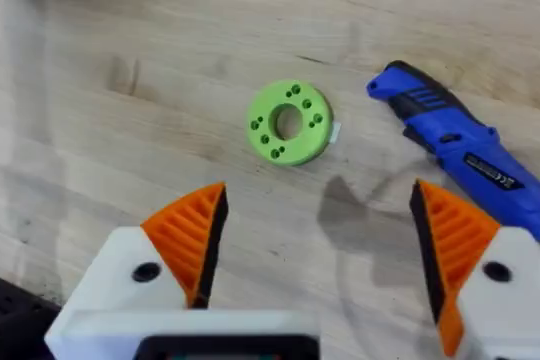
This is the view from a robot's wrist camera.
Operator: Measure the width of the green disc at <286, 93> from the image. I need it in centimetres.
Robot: About 9.0 centimetres across.
